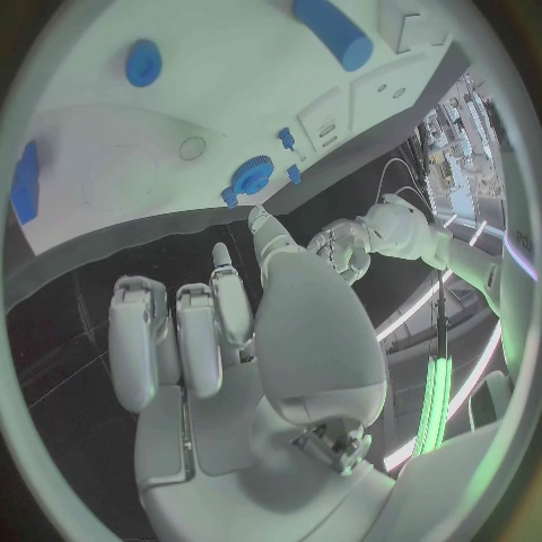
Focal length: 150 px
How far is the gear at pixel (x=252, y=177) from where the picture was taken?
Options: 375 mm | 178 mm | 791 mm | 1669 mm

178 mm

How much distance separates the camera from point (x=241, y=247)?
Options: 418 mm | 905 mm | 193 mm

905 mm

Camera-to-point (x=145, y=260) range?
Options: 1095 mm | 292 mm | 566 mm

566 mm

